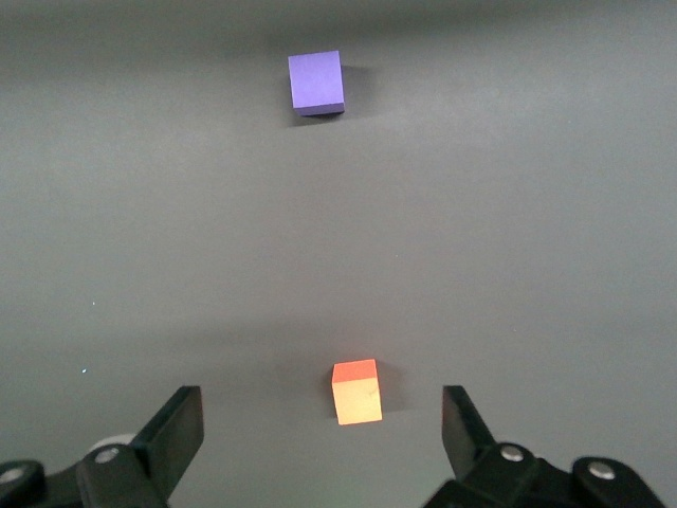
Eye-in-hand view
For the orange block seen at (355, 378), the width is 62 millimeters.
In camera coordinates, the purple block seen at (315, 79) has a depth of 492 millimeters.
